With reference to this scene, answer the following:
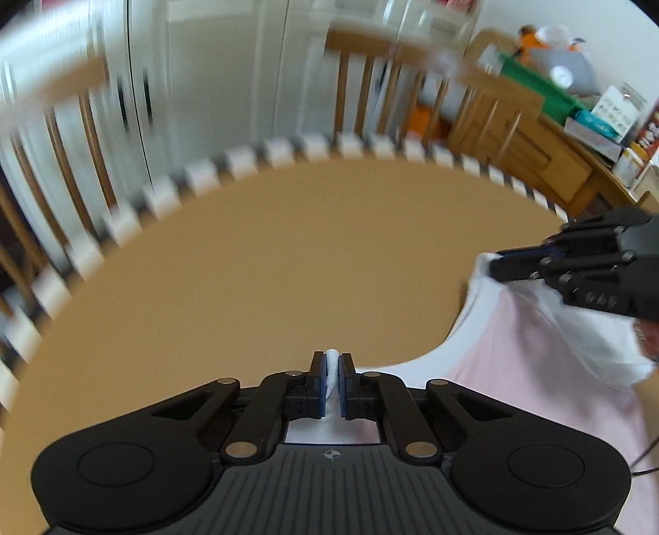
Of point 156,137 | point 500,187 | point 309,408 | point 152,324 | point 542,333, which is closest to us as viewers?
point 309,408

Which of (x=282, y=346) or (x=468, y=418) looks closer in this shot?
(x=468, y=418)

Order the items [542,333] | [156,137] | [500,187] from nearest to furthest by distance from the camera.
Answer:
[542,333], [500,187], [156,137]

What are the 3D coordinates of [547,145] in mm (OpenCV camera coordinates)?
(579, -383, 602)

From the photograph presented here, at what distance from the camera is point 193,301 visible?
0.192 m

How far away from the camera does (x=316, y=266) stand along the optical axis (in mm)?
226

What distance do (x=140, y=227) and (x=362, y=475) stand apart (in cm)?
24.1

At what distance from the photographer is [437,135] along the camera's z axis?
91.8 cm

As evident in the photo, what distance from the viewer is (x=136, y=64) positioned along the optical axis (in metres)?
0.469

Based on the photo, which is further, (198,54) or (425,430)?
(198,54)

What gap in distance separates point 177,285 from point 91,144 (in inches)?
10.37

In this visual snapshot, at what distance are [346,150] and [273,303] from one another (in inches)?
8.26

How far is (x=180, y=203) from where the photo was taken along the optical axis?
233mm

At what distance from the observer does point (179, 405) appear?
0.079 metres

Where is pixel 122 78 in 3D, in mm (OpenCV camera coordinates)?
(-488, -500, 473)

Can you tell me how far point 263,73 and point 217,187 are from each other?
674 millimetres

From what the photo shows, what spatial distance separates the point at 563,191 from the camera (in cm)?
62.2

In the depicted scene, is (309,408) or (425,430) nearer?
(425,430)

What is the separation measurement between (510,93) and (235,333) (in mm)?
643

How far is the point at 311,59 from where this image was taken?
2.345 ft

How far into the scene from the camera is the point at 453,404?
7.9 centimetres

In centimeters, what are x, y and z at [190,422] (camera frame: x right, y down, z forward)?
(-3.5, 3.3, 6.7)

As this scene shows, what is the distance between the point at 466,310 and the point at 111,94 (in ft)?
2.745
